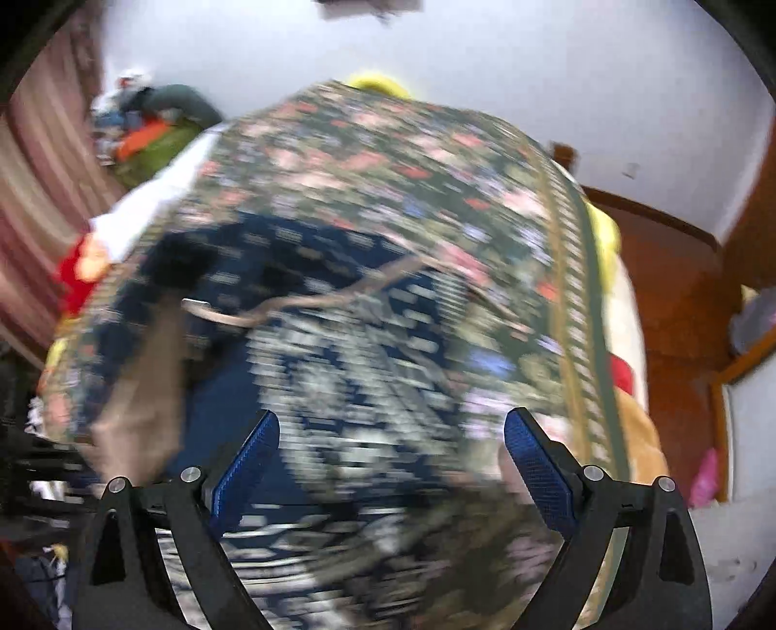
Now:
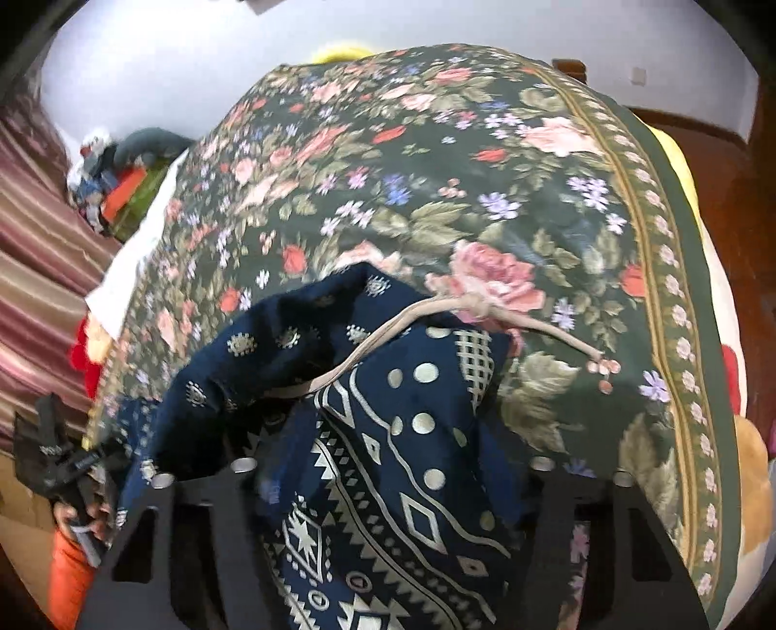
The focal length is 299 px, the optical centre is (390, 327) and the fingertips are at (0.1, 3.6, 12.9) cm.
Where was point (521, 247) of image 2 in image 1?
[482, 256]
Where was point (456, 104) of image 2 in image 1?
[463, 163]
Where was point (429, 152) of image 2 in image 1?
[439, 192]
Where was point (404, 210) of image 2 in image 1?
[418, 220]
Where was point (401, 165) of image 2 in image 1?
[419, 194]
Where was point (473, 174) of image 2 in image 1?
[463, 211]
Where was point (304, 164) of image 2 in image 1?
[349, 171]
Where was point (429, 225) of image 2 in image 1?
[431, 231]
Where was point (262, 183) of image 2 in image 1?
[308, 174]
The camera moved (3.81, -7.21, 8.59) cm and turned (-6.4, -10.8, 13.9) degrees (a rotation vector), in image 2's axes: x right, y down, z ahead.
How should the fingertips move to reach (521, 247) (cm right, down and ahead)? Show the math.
In image 1: (482, 256)
Lens distortion: small
Without the rotation = (482, 256) rotated by (6.4, 10.8, -13.9) degrees = (526, 183)
Parallax in y = 183 − 247 = -64 px
Pixels from centre = 183 − 327 = -144 px
Depth = (focal length × move down − pixels from centre × move ahead) ÷ parallax = (299 × (-7.21) − (-144) × 8.59) ÷ (-64) = (-2155.79 − (-1236.96)) ÷ (-64) = -918.83 ÷ (-64) = 14.4 cm
Right of the camera ≈ 6.9 cm
Down from the camera ≈ -4.3 cm
Offset = (right, down, depth) − fingertips = (6.9, -4.3, 14.4) − (0.1, 3.6, 12.9) = (6.8, -7.9, 1.5) cm
Between the fingers? no
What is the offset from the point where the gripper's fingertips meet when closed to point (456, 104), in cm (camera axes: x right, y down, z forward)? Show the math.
In image 1: (463, 163)
Lens distortion: too large to triangulate
Depth by eye ≈ 20.7 cm
Right of the camera ≈ 5.8 cm
Down from the camera ≈ -19.9 cm
Offset = (right, down, depth) − fingertips = (5.8, -19.9, 20.7) − (0.1, 3.6, 12.9) = (5.7, -23.5, 7.8) cm
Between the fingers? no
